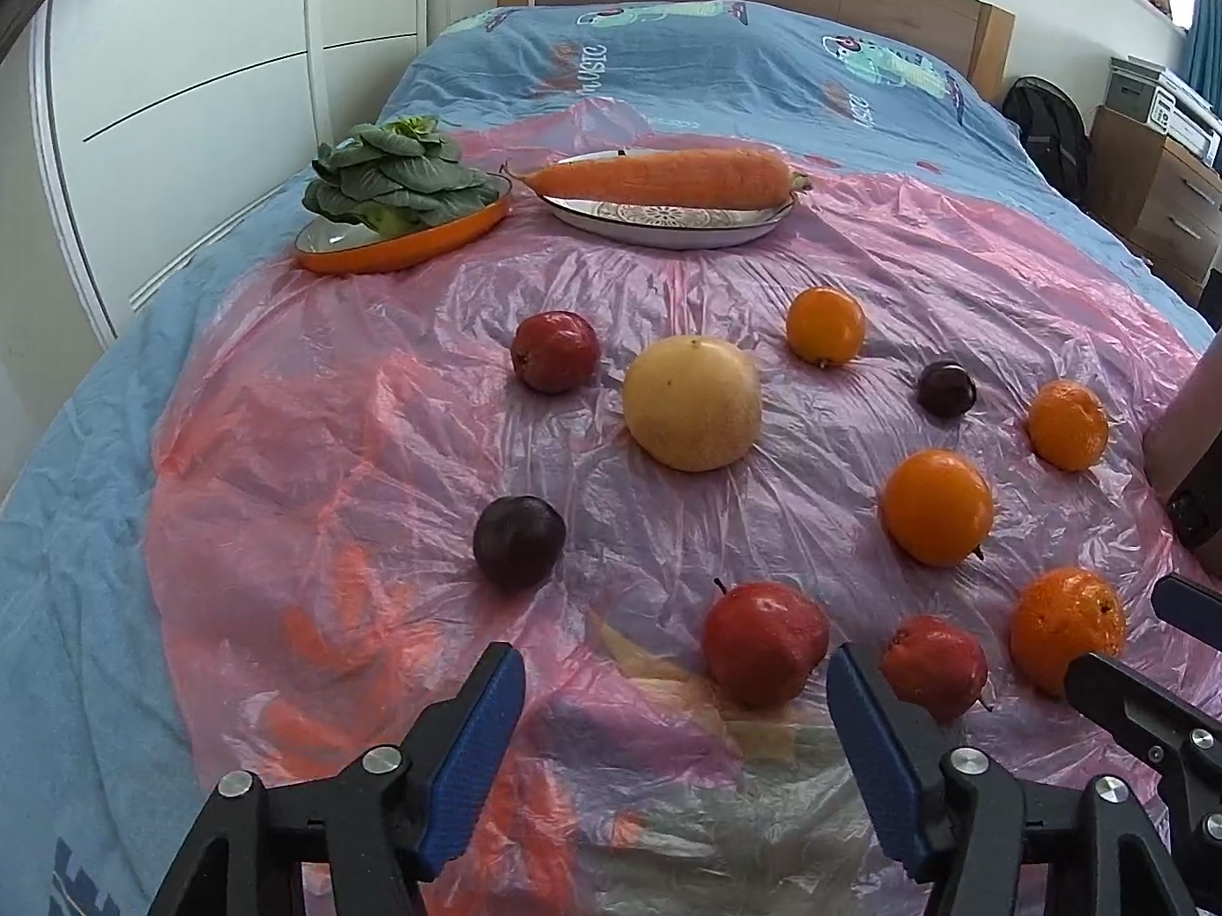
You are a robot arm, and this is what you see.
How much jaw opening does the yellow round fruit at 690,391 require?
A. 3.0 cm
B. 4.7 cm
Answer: B
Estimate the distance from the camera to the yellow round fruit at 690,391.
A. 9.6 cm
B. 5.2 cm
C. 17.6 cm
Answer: C
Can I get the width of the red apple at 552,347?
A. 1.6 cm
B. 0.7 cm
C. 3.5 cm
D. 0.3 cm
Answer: C
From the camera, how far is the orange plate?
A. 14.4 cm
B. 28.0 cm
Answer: B
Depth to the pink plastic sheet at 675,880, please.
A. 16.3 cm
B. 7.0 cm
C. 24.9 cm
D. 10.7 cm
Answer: D
